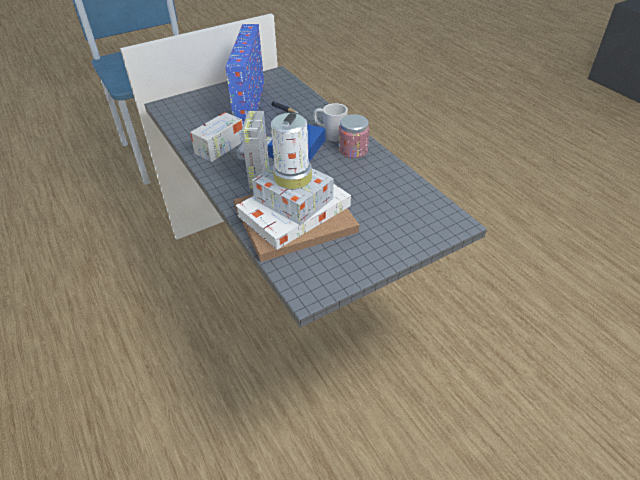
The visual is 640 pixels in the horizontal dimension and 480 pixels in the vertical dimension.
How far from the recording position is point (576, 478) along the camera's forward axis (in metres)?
1.415

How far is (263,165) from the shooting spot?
1291mm

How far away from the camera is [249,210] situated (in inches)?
46.01

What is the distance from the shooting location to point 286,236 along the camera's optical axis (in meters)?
1.119

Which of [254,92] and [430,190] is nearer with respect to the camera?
[430,190]

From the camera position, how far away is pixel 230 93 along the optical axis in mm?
1437

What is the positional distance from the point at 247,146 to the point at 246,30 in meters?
0.531

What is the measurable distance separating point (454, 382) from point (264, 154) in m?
0.939

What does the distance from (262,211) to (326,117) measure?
0.411 meters

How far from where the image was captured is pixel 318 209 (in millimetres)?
1159

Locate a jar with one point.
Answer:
(353,136)

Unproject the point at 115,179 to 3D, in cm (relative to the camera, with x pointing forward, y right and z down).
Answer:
(243.7, -96.9, -28.7)

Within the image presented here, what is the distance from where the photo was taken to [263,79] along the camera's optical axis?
1.712 metres

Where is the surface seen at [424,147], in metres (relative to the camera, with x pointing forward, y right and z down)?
(2.593, 0.527, -0.466)

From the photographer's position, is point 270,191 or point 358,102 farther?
point 358,102

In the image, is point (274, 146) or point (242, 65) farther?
point (242, 65)

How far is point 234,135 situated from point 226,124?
0.038 m

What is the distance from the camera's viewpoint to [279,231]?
1.116 metres
